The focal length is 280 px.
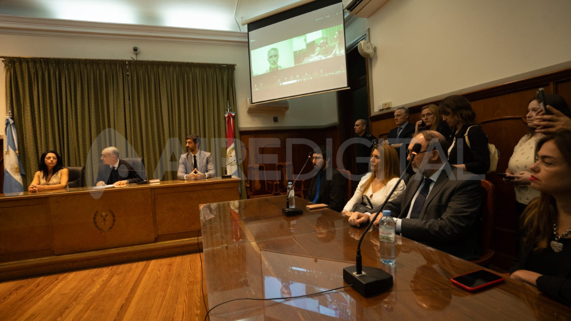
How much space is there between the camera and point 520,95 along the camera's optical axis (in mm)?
2172

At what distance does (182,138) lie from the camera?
5348mm

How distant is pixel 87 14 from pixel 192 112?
7.77ft

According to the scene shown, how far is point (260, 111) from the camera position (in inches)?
227

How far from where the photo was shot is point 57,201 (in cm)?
268

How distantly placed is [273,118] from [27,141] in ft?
14.0

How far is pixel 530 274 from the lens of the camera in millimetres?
852

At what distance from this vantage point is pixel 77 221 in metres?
2.74

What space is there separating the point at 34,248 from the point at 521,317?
3607mm

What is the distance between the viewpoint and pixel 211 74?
547 centimetres

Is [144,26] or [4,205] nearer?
[4,205]

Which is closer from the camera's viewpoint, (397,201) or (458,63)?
(397,201)

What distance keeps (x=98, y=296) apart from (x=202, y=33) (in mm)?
4753

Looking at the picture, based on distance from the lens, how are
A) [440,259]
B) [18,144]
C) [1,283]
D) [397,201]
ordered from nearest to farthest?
[440,259], [397,201], [1,283], [18,144]

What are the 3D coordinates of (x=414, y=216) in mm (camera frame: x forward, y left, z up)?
(1558, -729, -314)

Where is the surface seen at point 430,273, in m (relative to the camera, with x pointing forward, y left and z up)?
(0.91, -0.48, -0.37)

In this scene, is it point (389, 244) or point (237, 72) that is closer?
point (389, 244)

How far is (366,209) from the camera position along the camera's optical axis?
191cm

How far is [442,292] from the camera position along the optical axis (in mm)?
789

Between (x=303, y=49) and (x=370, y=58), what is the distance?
3.79ft

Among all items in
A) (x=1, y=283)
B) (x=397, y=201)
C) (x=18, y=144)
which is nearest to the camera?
(x=397, y=201)

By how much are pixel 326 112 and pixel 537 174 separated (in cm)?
525

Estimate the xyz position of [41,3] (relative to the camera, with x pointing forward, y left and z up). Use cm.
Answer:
(437, 387, 250)
